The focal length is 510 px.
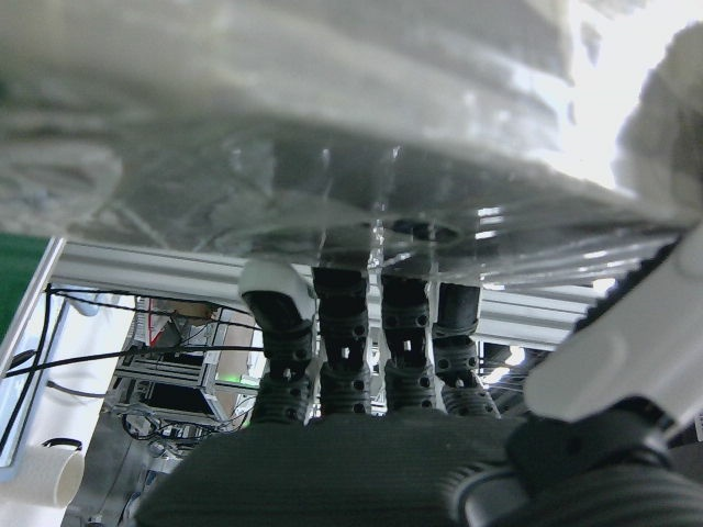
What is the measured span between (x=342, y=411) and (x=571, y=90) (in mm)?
127

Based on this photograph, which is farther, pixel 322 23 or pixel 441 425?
pixel 441 425

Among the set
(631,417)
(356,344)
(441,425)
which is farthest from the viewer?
(356,344)

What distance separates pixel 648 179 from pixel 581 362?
0.107 ft

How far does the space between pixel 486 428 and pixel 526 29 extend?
0.070 m

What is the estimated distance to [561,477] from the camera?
0.076m

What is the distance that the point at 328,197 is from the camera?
0.095m

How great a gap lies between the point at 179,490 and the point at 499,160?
79 mm

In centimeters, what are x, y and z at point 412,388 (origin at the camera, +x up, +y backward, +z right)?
(-4.4, -18.6, 2.2)

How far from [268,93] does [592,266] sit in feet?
0.260

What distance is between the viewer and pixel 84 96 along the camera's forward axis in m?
0.072

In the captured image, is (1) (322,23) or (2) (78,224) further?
(2) (78,224)

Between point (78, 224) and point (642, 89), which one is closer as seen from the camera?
point (642, 89)

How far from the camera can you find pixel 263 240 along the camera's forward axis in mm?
123

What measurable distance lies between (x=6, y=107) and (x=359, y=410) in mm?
141

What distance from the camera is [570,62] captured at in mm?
80

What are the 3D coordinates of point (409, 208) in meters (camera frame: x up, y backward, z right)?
(0.011, -0.097, 0.011)

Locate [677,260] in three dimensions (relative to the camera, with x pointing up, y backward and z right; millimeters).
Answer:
(1, -79, 50)

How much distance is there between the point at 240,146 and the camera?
0.261ft

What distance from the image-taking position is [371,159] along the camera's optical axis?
81 millimetres

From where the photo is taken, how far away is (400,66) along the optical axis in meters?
0.076

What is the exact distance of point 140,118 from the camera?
0.074m

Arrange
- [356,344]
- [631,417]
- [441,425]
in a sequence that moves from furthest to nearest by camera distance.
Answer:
1. [356,344]
2. [441,425]
3. [631,417]
